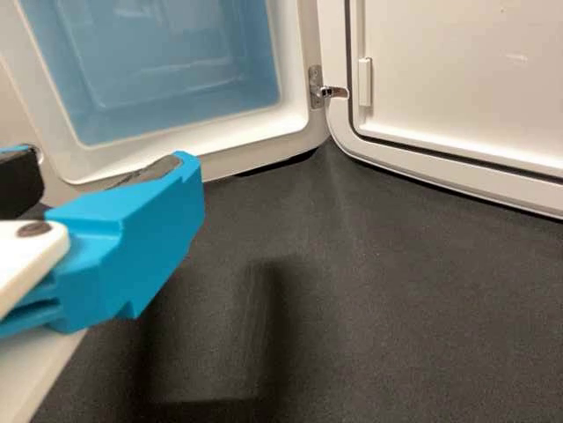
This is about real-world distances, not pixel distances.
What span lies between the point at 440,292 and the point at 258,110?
0.897ft

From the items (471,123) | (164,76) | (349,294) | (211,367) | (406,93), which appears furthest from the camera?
(164,76)

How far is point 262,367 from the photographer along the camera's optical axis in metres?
0.180

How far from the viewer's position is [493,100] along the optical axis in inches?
8.69

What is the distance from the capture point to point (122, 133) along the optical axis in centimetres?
36.3

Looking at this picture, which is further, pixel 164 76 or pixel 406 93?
pixel 164 76

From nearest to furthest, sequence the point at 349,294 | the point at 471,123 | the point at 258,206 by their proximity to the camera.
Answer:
the point at 349,294, the point at 471,123, the point at 258,206

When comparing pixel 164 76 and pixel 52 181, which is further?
pixel 164 76

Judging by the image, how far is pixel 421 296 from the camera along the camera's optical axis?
19.6 centimetres

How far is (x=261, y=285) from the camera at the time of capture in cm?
22.4

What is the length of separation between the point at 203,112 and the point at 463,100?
0.245m

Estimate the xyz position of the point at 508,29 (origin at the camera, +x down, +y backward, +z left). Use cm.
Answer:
(-9.5, -20.1, -11.9)

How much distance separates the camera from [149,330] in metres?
0.210

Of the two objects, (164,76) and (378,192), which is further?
(164,76)

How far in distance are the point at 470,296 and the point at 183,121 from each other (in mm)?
301

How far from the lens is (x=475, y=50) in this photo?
0.218m

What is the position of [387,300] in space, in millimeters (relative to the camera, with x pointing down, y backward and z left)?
(45, -198, -56)

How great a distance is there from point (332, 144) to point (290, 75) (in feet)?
0.250

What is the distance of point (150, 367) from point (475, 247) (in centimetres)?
18.5

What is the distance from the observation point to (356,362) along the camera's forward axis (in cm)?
17.2

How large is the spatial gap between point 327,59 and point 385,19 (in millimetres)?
57

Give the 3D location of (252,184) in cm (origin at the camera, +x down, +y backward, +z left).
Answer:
(-2.4, -32.7, 2.1)

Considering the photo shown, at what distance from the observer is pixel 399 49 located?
25.3 centimetres
